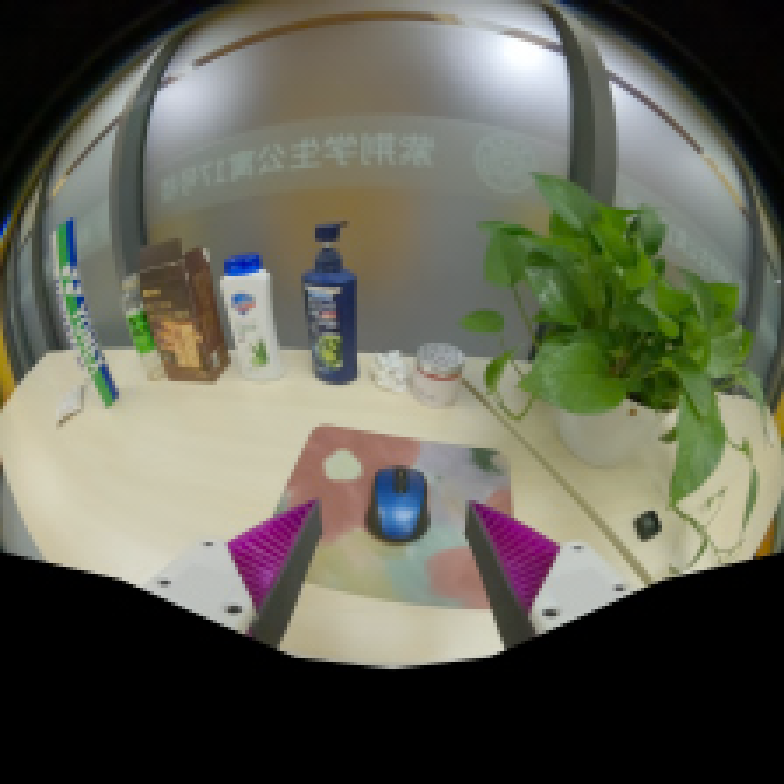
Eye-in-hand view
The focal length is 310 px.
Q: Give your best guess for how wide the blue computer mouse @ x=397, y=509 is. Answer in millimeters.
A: 54mm or so.
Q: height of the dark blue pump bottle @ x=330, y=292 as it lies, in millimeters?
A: It's 219mm tall.
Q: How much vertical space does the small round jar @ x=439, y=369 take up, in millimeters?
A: I'd say 69mm.
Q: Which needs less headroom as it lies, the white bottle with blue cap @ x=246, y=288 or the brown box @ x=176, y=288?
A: The white bottle with blue cap is less tall.
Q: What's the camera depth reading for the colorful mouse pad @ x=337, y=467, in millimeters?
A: It's roughly 348mm from the lens.
